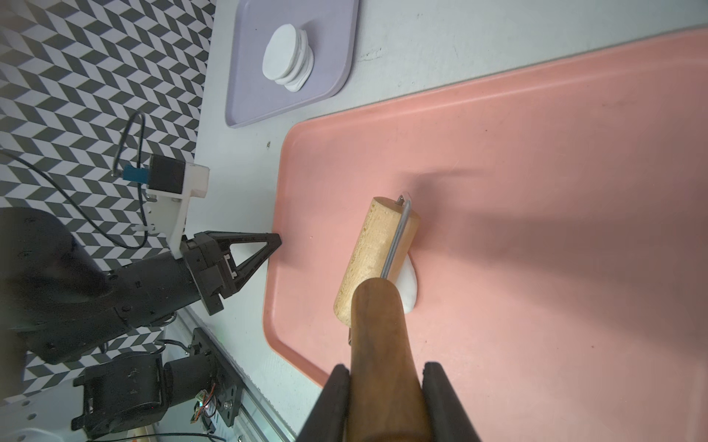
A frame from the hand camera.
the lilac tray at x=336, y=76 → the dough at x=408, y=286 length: 9.5 inches
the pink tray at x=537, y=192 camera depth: 6.6 inches
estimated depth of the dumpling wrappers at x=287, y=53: 11.8 inches
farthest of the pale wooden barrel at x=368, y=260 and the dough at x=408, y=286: the dough
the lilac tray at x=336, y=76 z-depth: 11.6 inches
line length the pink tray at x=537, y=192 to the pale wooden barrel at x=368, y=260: 4.8 inches
